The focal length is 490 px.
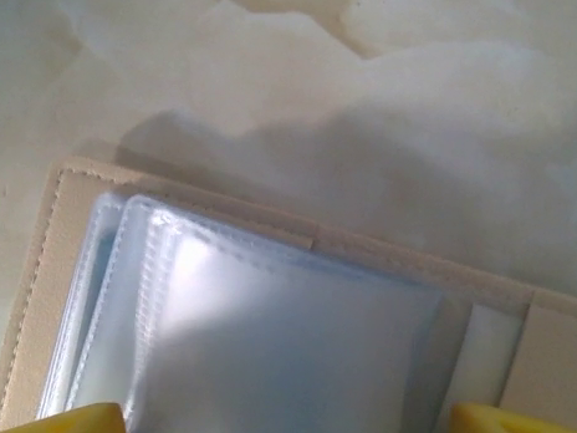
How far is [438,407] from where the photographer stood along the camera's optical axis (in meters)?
0.097

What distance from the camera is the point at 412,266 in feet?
0.330

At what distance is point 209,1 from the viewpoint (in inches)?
4.28

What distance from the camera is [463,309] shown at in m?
0.099

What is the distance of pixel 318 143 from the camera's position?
0.104m

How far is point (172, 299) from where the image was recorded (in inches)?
3.92

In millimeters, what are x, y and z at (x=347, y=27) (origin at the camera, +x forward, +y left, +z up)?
(104, -12, 39)

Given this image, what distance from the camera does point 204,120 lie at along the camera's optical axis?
0.108 metres

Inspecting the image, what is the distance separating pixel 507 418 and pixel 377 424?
2.5 cm

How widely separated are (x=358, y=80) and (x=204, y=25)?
0.036 meters

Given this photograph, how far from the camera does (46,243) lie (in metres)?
0.112

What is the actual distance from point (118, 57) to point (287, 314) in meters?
0.068

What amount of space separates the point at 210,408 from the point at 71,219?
0.053m

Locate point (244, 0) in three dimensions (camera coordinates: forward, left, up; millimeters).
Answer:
(108, 10, 46)

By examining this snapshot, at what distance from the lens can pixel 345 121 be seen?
0.340 feet

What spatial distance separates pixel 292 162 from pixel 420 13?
40mm

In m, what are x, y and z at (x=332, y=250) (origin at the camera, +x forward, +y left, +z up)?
(0.103, -0.009, -0.007)
